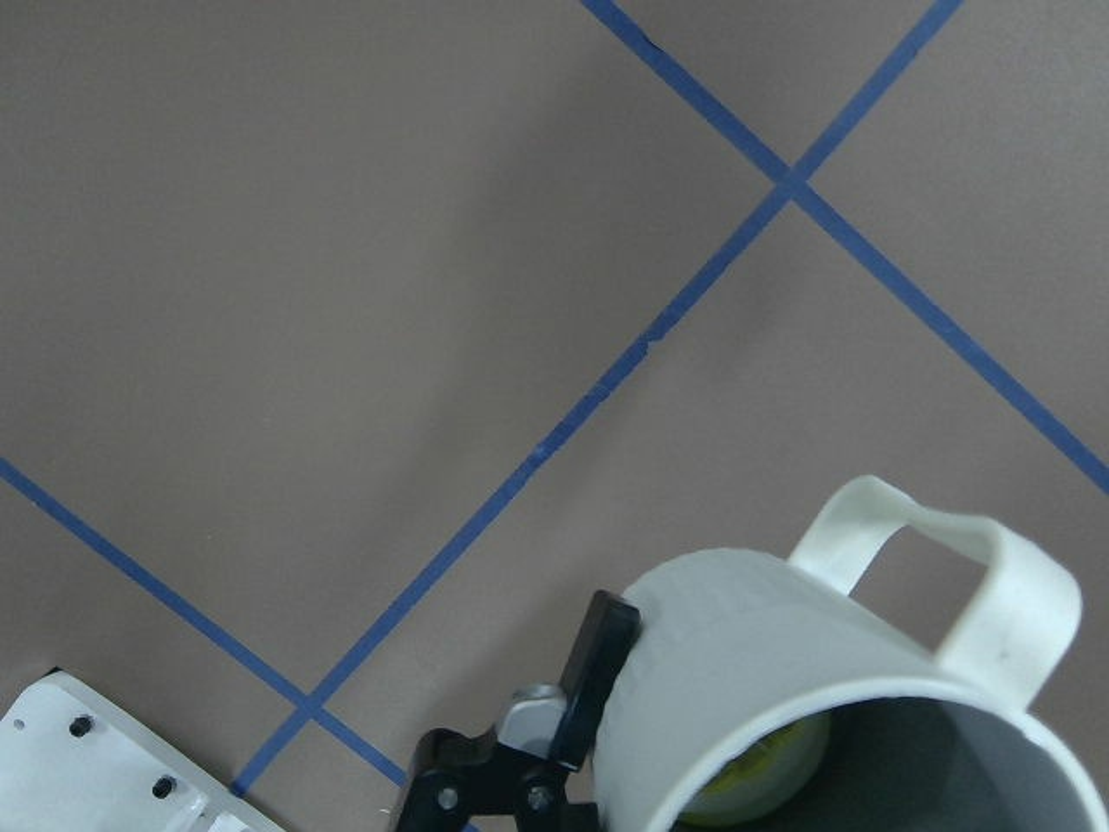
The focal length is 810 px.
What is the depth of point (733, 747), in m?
0.138
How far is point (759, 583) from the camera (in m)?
0.189
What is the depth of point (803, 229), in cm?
39.8
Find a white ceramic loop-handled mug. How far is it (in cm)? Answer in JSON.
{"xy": [756, 642], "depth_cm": 16.0}
